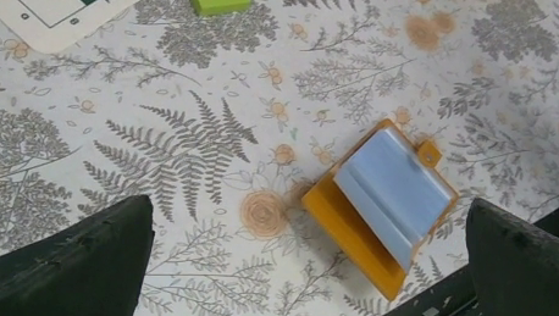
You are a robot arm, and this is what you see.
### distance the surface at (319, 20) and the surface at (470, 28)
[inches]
They're about 8.0 in apart.

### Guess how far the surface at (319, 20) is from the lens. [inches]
Looks like 20.5 in.

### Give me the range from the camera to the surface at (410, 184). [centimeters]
That's 46.7 cm.

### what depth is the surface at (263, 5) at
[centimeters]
Depth: 50.2 cm.

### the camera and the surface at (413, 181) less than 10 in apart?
nope

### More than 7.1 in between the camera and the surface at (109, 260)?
nope

